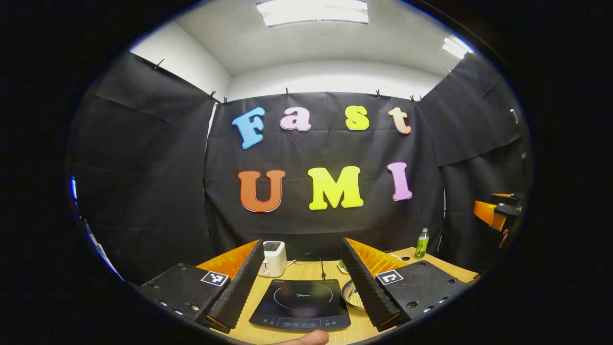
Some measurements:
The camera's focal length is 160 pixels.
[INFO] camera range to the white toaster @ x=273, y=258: 57 centimeters.
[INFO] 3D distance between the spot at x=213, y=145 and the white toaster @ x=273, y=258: 101 centimeters.
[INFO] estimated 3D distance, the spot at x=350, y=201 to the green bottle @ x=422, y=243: 58 centimeters.
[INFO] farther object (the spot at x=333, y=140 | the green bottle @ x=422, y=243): The spot at x=333, y=140.
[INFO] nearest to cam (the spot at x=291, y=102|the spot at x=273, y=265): The spot at x=273, y=265.
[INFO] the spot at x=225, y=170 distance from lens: 103 centimeters.
